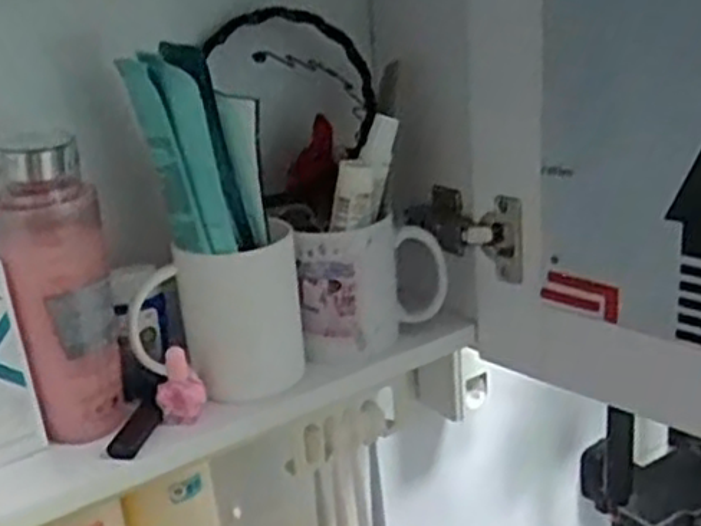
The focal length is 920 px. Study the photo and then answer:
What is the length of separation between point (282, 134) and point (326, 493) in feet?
0.89

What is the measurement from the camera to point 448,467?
94.6 centimetres

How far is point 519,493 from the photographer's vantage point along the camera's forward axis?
3.295 ft

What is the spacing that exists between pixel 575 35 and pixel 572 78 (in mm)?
48

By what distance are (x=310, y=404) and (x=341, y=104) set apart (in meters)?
0.23

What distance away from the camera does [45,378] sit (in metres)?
0.55

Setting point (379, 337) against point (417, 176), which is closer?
point (379, 337)

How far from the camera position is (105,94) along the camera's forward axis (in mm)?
619

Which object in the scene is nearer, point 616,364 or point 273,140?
point 616,364

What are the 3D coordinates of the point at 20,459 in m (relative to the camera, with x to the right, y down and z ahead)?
(-0.200, 0.119, 0.554)

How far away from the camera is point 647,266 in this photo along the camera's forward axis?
567mm

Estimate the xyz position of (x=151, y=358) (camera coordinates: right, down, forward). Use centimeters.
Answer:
(-12.9, 6.2, 59.5)

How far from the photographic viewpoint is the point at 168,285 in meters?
0.60

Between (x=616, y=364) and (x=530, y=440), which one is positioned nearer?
(x=616, y=364)

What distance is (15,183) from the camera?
1.705 ft

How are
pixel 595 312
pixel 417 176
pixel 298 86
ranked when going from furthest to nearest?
pixel 417 176, pixel 298 86, pixel 595 312

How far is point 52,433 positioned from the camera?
1.861ft

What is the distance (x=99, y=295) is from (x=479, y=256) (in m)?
0.27

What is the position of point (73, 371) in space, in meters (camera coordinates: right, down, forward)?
(-0.168, 0.066, 0.554)

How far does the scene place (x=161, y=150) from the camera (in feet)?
1.81

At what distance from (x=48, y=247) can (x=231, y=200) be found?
112 millimetres

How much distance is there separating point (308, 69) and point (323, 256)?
0.14 metres

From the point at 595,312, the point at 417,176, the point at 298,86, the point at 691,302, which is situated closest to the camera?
the point at 691,302
